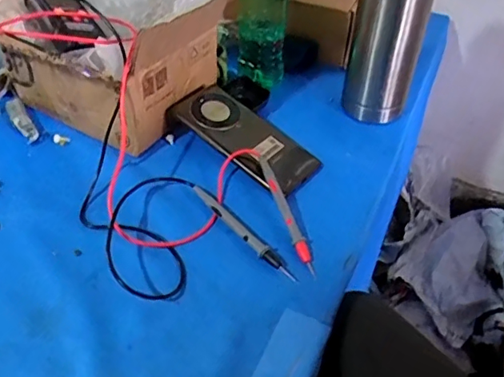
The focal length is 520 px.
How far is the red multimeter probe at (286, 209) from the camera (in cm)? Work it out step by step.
Opposite edges: (260, 155), (314, 275)
Actual size ≈ 12.9 cm
Size in the image = √((314 - 260)² + (275 - 155)²) = 132 px
Distance from the camera = focal length · actual size / size in the image = 520 · 12.9 / 132 = 50.8 cm
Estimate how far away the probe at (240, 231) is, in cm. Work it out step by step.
Opposite edges: (192, 186), (296, 281)
Actual size ≈ 13.6 cm
Size in the image = √((296 - 192)² + (281 - 186)²) = 141 px
Distance from the camera = focal length · actual size / size in the image = 520 · 13.6 / 141 = 50.2 cm
